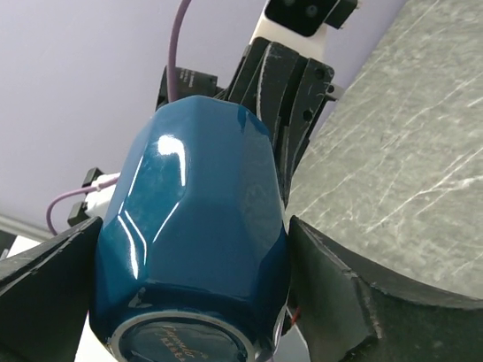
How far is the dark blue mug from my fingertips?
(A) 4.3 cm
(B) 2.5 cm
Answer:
A
